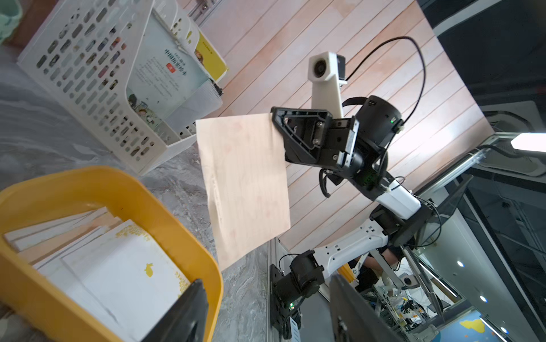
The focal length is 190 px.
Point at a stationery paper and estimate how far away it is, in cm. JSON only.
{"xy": [241, 146], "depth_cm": 19.2}
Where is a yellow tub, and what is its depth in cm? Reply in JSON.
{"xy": [44, 198], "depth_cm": 19.6}
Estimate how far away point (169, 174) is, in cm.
47.9
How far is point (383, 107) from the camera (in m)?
0.285
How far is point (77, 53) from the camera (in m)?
0.323
